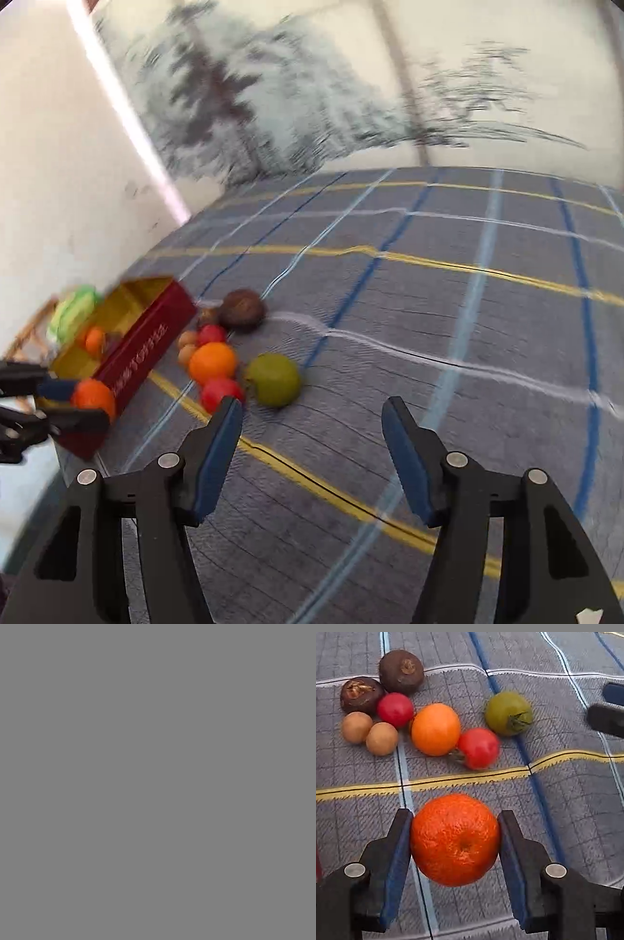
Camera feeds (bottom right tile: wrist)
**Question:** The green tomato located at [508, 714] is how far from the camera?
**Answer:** 214 millimeters

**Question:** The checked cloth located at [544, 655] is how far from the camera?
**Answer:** 309 millimeters

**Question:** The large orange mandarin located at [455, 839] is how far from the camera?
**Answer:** 99 millimeters

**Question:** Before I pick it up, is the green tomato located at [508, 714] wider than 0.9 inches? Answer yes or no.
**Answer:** Yes

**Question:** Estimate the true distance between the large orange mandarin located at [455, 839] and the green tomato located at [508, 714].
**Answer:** 136 millimeters

